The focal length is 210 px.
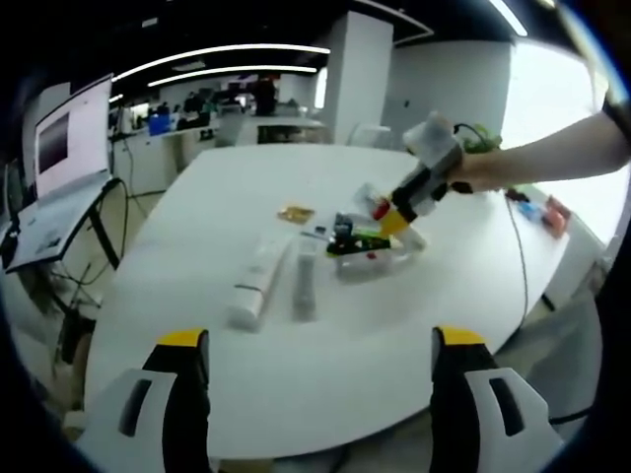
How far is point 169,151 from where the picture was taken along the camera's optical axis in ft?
6.245

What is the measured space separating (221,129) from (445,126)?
7.248ft

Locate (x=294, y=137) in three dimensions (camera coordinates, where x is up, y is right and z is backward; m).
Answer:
(1.670, -0.449, -3.269)

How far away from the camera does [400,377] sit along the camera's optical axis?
7.48 inches

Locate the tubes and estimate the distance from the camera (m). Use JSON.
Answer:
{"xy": [255, 281], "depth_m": 0.256}

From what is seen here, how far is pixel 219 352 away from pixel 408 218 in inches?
12.45

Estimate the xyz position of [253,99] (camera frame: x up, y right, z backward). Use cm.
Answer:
(293.9, -143.4, -365.1)

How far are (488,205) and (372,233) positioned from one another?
0.734 meters

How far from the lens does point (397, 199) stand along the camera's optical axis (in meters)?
0.342

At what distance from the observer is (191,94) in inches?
141.01

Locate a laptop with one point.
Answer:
(60, 196)

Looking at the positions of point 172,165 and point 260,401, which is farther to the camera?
point 172,165

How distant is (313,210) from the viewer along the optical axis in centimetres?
47.8

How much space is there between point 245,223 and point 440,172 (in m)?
0.368

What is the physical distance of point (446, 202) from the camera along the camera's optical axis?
634 mm

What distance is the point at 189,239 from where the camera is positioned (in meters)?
0.352

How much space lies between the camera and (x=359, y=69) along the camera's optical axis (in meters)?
2.180

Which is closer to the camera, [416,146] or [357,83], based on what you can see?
[416,146]
